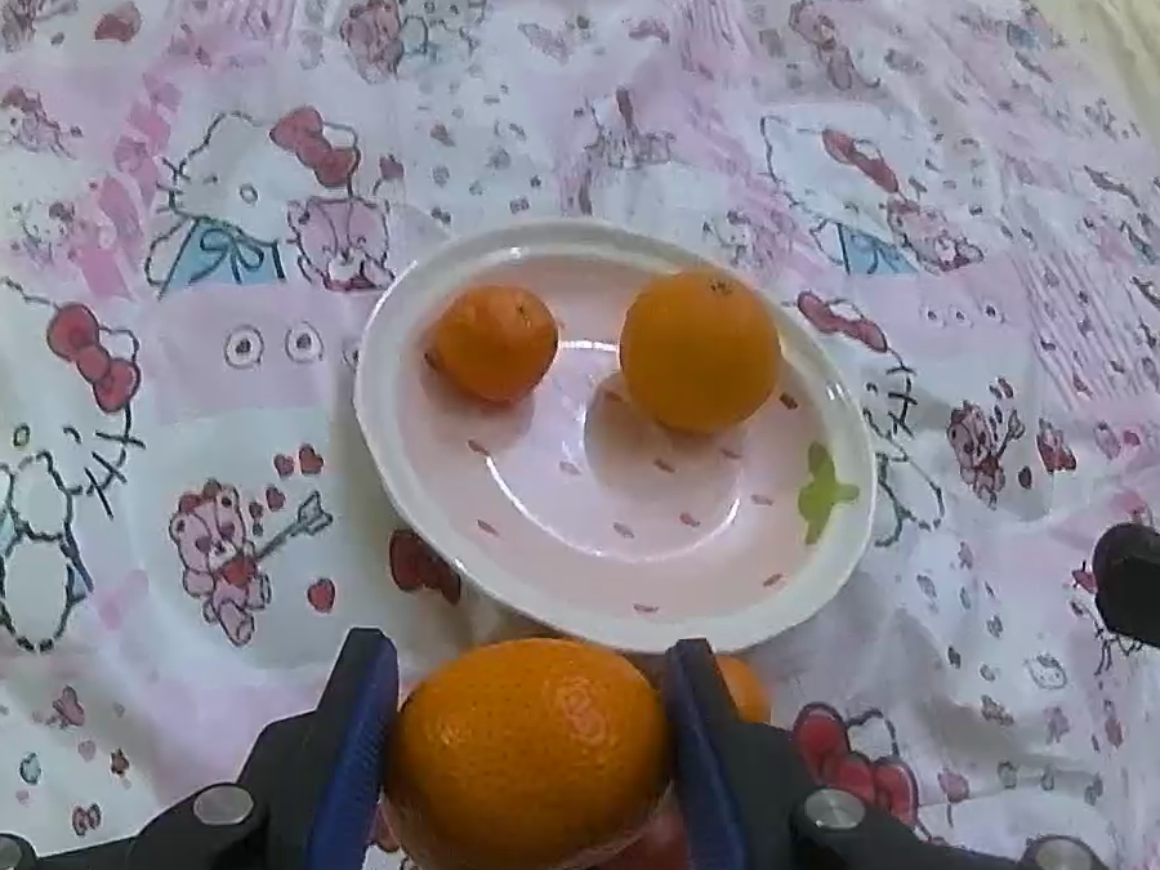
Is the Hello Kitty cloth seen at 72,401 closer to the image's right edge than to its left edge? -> no
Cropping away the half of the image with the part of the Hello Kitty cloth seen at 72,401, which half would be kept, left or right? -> right
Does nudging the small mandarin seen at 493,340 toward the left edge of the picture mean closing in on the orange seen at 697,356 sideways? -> no
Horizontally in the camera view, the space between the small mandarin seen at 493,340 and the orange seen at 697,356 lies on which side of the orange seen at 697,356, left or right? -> left
